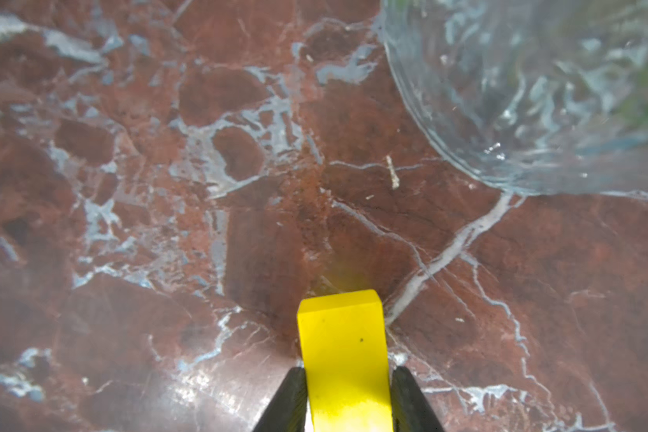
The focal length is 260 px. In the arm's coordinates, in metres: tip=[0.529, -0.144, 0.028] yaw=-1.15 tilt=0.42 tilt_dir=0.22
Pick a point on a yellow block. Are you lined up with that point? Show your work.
Yellow block: at (341, 323)
Going straight down, the gripper lands at: (349, 380)
Gap right in the picture ≈ -0.003 m
Gap up in the picture ≈ 0.021 m
Picture right, in the arm's axes = (cos(yaw), sin(yaw)) = (cos(-1.15), sin(-1.15)) = (0.408, -0.913)
Picture up, in the arm's axes = (-sin(yaw), cos(yaw)) = (0.913, 0.408)
Move = gap right × picture right + gap up × picture up = -0.003 × (0.408, -0.913) + 0.021 × (0.913, 0.408) = (0.018, 0.011) m
Goal = tip + move = (0.529, -0.144) + (0.018, 0.011) = (0.547, -0.133) m
Distance to move = √(0.018² + 0.011²) = 0.021 m
Lined up (within 0.02 m)? 0.021 ≥ 0.02, so no
